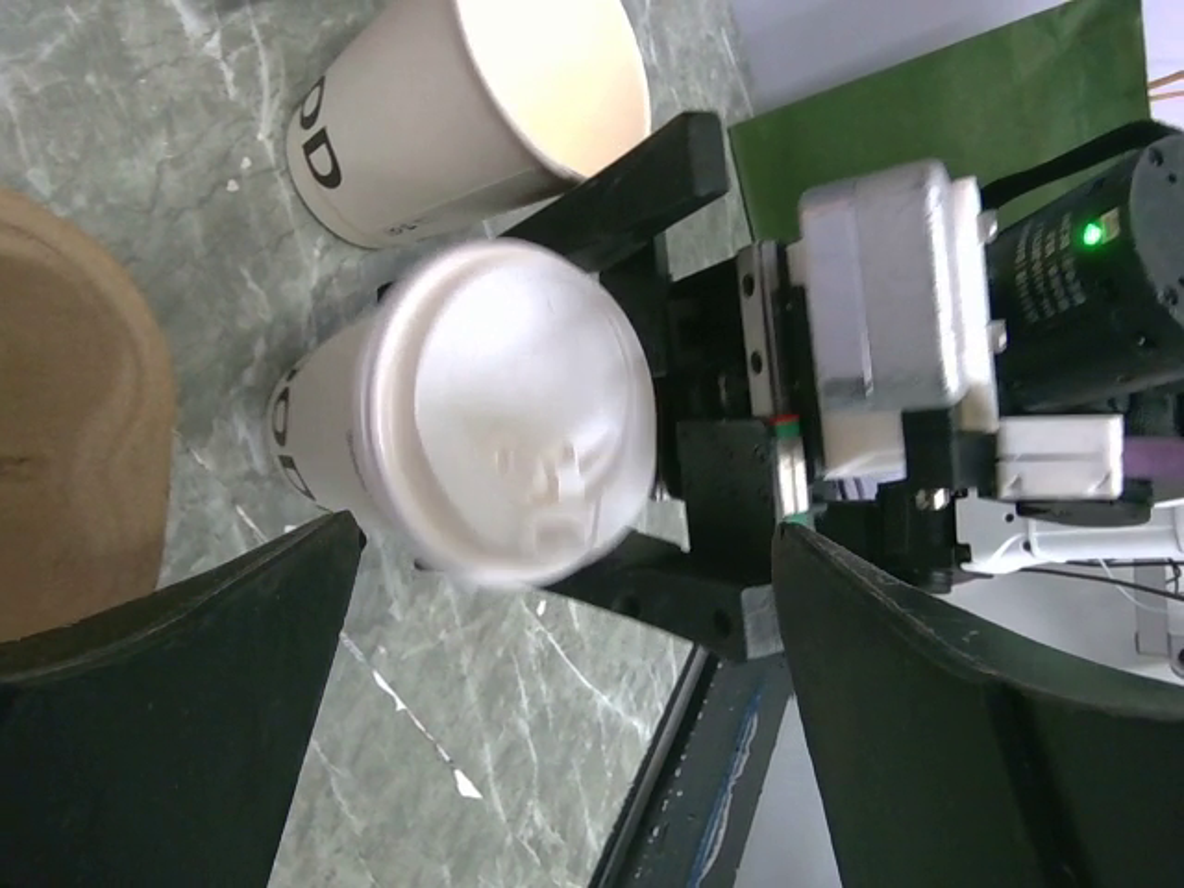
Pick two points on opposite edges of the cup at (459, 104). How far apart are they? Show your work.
Actual size ≈ 13.2 cm
Endpoints: (287, 155), (639, 52)
Size in pixels = √((639 - 287)² + (155 - 52)²) = 367 px
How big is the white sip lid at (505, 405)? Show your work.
Actual size ≈ 8.4 cm
Endpoints: (505, 241), (505, 583)
Size in pixels = 583 - 241 = 342 px
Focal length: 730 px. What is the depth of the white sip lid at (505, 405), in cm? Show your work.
Depth = focal length × actual size / size in pixels = 730 × 8.4 / 342 = 17.9 cm
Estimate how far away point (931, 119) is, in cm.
51.5
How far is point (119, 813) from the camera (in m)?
0.076
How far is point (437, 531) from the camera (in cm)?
16.6
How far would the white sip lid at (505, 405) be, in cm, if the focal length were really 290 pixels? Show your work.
Depth = focal length × actual size / size in pixels = 290 × 8.4 / 342 = 7.1 cm
